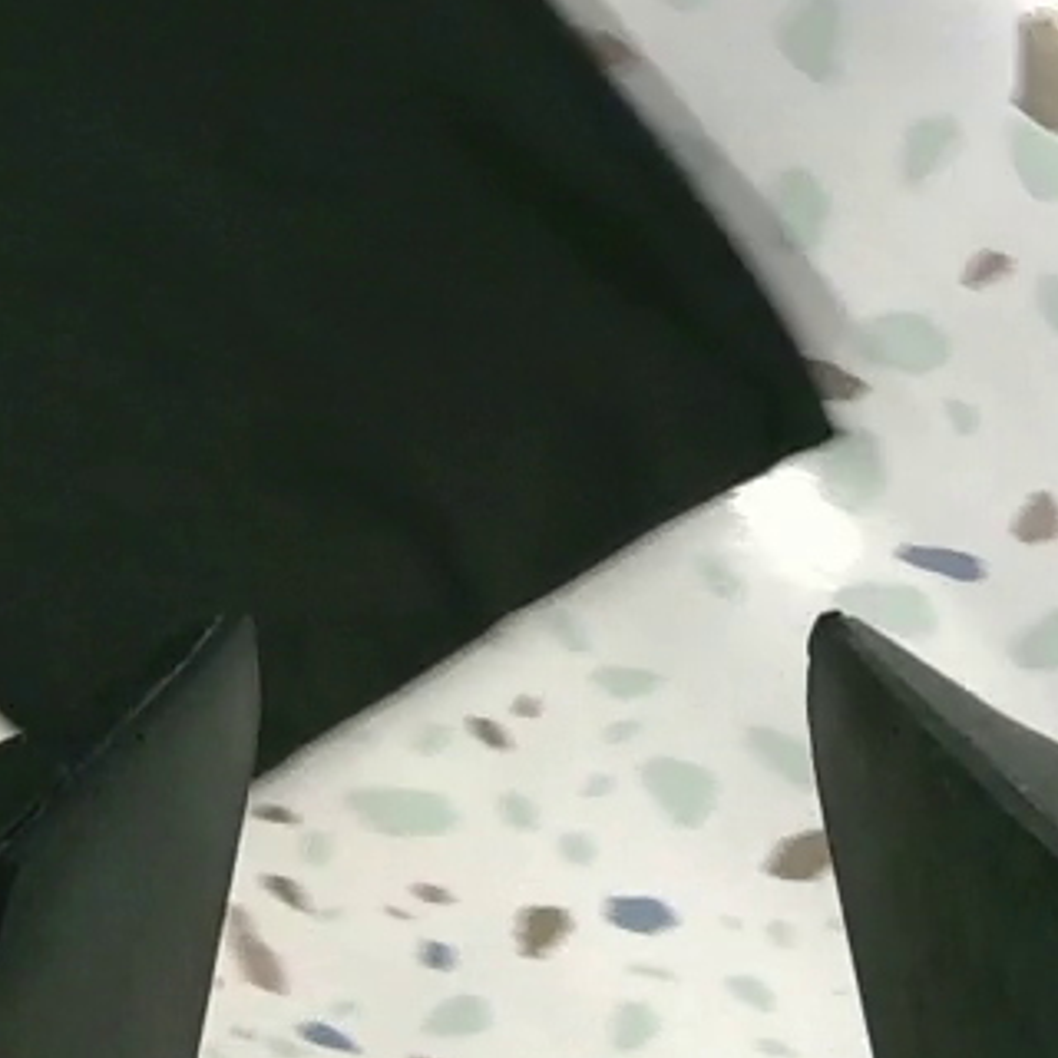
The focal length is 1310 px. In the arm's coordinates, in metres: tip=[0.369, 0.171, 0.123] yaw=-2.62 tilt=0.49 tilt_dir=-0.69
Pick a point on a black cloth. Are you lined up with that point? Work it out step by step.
Black cloth: at (11, 87)
Spot straight below the gripper: (640, 353)
Gap right in the picture ≈ -0.119 m
Gap up in the picture ≈ 0.048 m
Picture right, in the arm's axes = (cos(yaw), sin(yaw)) = (cos(-2.62), sin(-2.62)) = (-0.867, -0.498)
Picture up, in the arm's axes = (-sin(yaw), cos(yaw)) = (0.498, -0.867)
Move = gap right × picture right + gap up × picture up = -0.119 × (-0.867, -0.498) + 0.048 × (0.498, -0.867) = (0.127, 0.018) m
New position = tip + move = (0.369, 0.171) + (0.127, 0.018) = (0.496, 0.189) m
Distance to move = √(0.127² + 0.018²) = 0.128 m
Lined up (within 0.02 m)? 0.128 ≥ 0.02, so no
